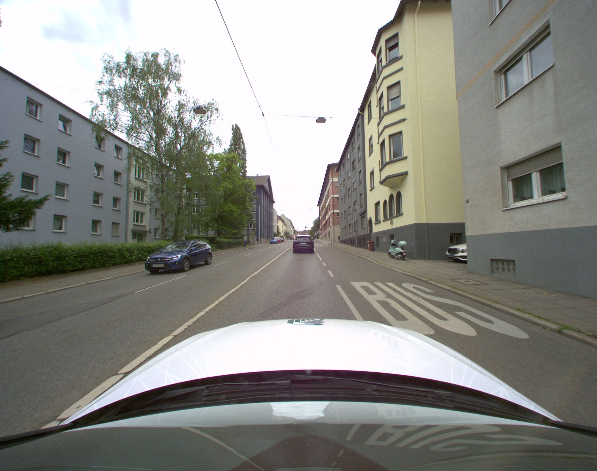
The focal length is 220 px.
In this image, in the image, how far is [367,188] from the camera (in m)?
22.6

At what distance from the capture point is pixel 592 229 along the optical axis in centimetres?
485

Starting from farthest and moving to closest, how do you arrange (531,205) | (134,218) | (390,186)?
1. (134,218)
2. (390,186)
3. (531,205)

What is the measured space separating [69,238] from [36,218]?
1239cm

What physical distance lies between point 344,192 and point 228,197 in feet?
59.9

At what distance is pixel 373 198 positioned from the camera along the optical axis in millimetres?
20837

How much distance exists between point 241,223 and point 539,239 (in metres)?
33.2

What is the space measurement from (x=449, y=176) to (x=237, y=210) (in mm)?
25290

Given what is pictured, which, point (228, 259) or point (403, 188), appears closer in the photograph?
point (403, 188)

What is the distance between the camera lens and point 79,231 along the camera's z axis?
64.6ft

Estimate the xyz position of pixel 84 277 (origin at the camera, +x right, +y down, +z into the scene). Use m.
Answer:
(-9.33, 1.81, 9.55)

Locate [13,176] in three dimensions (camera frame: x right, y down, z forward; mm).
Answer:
(-10907, -2132, 8422)

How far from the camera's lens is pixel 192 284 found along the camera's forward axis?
7479mm

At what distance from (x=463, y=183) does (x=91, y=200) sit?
1127 inches

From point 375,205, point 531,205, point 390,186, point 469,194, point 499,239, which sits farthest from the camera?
point 375,205

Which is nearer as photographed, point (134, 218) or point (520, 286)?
point (520, 286)

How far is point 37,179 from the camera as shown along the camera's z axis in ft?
55.2

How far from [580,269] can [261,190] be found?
2069 inches

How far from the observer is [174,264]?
10.3 meters

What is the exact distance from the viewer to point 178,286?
7.29 m

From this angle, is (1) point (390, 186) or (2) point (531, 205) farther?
(1) point (390, 186)

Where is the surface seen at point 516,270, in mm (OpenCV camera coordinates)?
(6356, 1073, 6649)

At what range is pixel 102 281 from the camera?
353 inches
